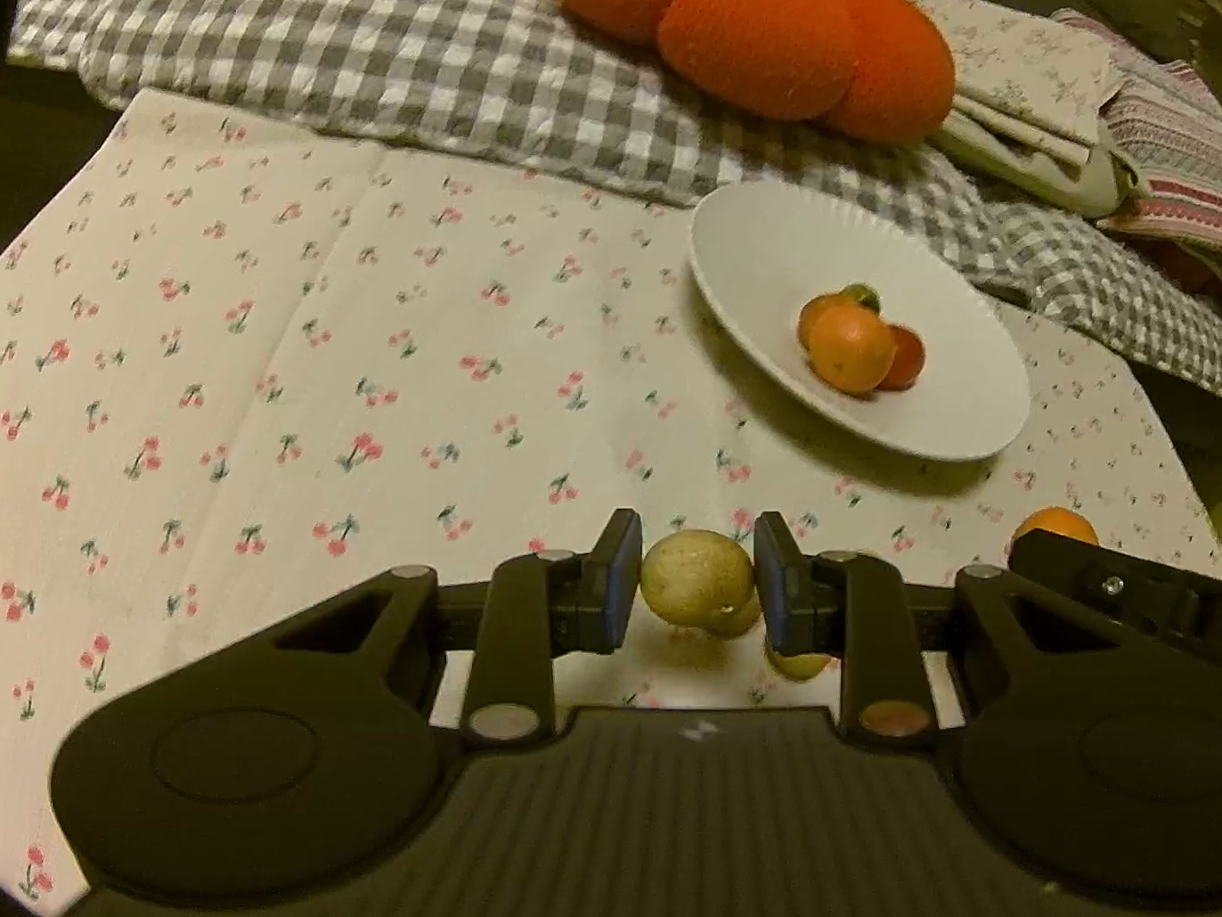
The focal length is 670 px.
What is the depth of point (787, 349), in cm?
33.6
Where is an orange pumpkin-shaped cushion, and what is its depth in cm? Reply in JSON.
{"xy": [784, 38], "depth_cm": 37.1}
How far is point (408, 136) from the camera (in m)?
0.35
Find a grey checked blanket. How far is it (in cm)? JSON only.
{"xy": [407, 34], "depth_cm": 34.5}
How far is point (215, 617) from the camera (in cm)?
15.7
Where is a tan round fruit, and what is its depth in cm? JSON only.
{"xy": [695, 577], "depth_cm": 14.4}
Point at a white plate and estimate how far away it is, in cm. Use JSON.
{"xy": [769, 243], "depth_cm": 38.6}
